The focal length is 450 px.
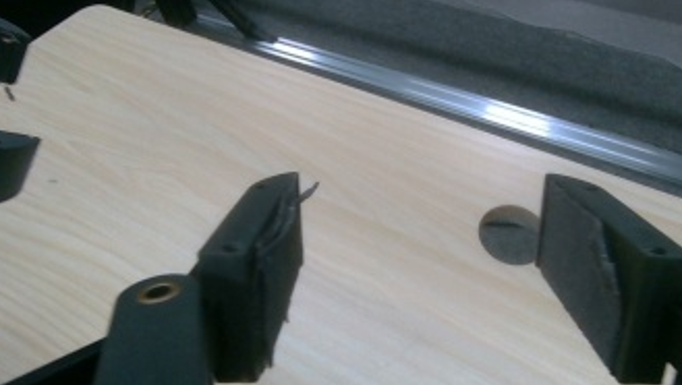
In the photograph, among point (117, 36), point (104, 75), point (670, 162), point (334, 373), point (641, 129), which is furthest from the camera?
point (641, 129)

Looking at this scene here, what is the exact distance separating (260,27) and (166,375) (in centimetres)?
154.0

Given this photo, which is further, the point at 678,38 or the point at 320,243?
the point at 678,38

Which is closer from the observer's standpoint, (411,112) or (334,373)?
(334,373)

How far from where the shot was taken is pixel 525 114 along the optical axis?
118.6 cm

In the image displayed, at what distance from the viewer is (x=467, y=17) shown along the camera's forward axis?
1445 mm

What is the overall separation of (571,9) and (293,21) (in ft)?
3.064

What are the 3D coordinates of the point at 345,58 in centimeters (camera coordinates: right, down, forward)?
(1.5, -41.7, 139.0)

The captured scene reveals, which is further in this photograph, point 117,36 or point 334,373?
point 117,36

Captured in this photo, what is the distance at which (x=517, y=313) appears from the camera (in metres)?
0.290

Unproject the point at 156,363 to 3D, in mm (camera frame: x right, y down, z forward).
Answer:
(-21, 20, 54)

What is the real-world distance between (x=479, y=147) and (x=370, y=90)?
99.7 centimetres

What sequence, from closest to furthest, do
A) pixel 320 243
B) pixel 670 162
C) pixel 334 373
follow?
pixel 334 373
pixel 320 243
pixel 670 162

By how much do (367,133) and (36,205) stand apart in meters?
0.280

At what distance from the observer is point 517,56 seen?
1.319 m

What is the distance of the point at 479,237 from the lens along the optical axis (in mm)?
323

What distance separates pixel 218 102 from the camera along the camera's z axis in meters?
0.436

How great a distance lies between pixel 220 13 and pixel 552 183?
1.617m

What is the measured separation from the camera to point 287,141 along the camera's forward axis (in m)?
0.398

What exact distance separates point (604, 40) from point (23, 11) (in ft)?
5.270

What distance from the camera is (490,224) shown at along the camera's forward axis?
12.90 inches

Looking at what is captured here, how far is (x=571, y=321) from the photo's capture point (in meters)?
0.282

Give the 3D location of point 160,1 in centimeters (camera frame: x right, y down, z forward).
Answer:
(-57.1, -61.2, 145.6)
